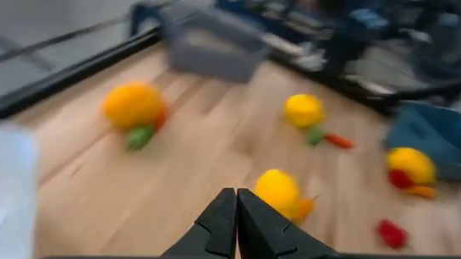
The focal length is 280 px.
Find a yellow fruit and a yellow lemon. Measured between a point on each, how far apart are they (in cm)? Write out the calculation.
Yellow fruit: at (304, 111), depth ≈ 46.9 cm
Yellow lemon: at (406, 159), depth ≈ 44.7 cm
Gap in the image plane ≈ 18.1 cm
Depth gap = 46.9 − 44.7 = 2.2 cm
Total distance = √(gap in the image plane² + depth gap²) = √(18.1² + 2.2²) = 18.2 cm
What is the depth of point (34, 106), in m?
0.34
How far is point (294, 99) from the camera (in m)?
0.49
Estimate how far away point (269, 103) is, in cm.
52.2
